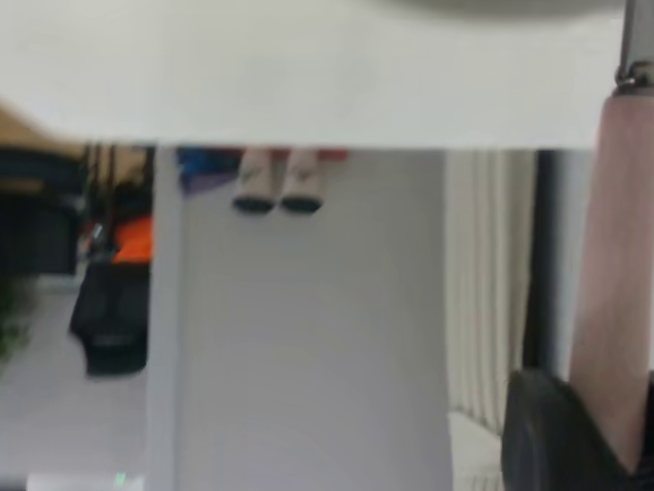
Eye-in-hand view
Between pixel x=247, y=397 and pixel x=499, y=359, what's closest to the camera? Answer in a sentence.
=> Pixel x=499, y=359 is the nearer one.
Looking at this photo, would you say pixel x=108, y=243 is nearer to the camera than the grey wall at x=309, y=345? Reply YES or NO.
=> NO.
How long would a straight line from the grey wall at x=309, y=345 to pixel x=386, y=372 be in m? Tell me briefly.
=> ~0.20 m
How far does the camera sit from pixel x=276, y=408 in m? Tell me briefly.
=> Roughly 1.71 m.
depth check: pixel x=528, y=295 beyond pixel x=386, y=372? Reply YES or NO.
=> NO.
